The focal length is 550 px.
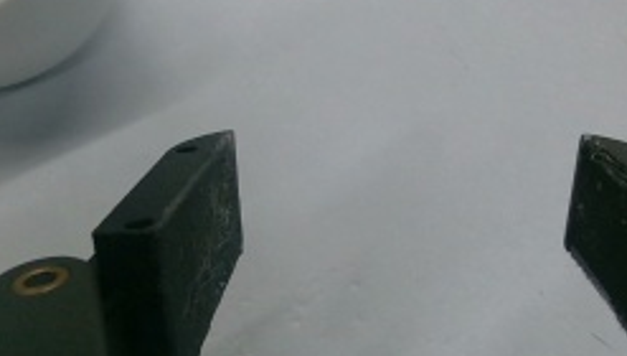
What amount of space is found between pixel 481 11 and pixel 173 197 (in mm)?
168

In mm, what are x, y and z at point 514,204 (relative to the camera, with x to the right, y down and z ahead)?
(65, 9, 172)

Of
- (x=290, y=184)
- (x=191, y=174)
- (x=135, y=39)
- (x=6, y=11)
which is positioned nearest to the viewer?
(x=191, y=174)

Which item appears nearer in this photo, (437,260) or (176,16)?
(437,260)

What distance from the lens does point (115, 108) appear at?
6.93 inches

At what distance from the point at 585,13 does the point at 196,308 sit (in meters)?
0.20

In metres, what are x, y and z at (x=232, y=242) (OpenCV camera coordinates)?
(-0.015, 0.013, 0.109)

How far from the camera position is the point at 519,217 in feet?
0.56

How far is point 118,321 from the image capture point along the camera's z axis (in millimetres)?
79

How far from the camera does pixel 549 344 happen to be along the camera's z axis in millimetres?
152

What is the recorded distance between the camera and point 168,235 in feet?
0.26

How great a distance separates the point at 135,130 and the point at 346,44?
0.08m

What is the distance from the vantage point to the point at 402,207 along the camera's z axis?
169 mm

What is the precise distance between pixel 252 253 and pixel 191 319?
0.235 feet

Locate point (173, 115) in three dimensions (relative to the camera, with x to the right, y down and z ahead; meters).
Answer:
(-0.043, -0.019, 0.177)

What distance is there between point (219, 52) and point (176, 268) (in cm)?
12.2

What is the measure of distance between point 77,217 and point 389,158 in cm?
9.2

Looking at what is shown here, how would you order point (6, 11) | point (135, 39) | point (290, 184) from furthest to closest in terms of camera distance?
point (135, 39) → point (290, 184) → point (6, 11)

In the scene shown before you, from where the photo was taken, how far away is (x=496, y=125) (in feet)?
0.61

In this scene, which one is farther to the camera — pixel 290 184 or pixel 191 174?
pixel 290 184

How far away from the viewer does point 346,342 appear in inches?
5.83

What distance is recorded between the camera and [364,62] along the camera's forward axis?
0.19m
